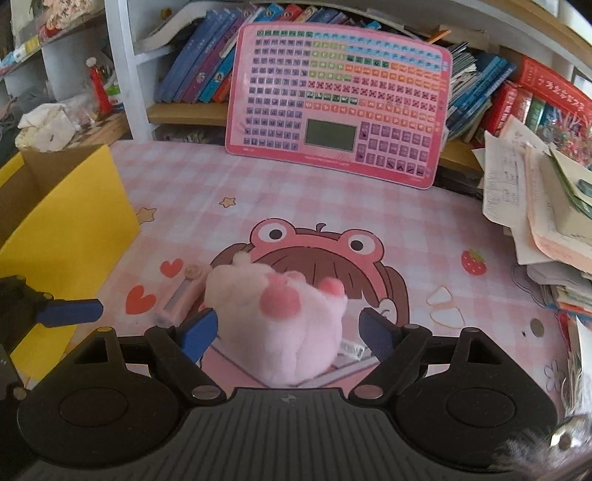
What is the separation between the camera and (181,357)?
0.238ft

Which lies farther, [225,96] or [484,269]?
[225,96]

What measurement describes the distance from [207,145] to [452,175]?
16.14 inches

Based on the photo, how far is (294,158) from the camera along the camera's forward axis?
38.7 centimetres

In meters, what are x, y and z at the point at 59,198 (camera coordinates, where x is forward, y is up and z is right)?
(0.173, 0.041, -0.191)

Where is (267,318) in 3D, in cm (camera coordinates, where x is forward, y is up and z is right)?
(14.1, -3.7, -1.0)

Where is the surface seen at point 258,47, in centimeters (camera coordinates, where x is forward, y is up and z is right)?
(32.9, 29.5, -4.0)

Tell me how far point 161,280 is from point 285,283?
0.521 ft

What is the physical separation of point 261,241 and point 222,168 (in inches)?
6.19

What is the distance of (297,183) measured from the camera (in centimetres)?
35.8

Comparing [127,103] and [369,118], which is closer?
[369,118]

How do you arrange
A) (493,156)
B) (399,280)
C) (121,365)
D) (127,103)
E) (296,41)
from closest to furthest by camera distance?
(121,365) < (399,280) < (493,156) < (296,41) < (127,103)

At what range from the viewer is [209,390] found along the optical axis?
0.06 m

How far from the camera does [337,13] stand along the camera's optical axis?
0.30m

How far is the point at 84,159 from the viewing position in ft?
0.63

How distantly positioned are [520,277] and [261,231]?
33.0cm

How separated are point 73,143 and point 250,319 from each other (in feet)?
1.70

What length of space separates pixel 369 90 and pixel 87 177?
35.4cm

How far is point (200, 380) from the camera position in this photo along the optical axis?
0.06 meters

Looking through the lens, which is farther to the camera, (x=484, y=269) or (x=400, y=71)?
(x=400, y=71)

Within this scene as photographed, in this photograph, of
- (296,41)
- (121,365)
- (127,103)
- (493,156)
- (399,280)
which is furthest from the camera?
(127,103)

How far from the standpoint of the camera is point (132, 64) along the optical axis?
1.176 feet

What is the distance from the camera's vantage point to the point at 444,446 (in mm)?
36
